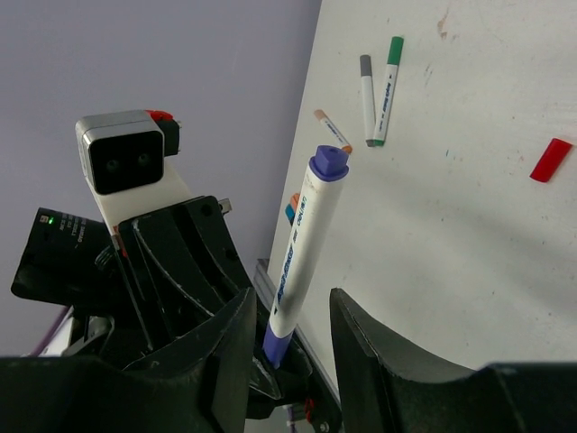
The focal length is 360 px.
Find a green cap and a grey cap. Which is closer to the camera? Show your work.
Green cap: at (395, 50), depth ≈ 40.0 cm
Grey cap: at (365, 59), depth ≈ 45.2 cm
Comparison: 40.0 < 45.2
Closer to the camera: green cap
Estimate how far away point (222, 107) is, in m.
0.63
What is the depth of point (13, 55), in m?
0.49
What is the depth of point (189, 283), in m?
0.20
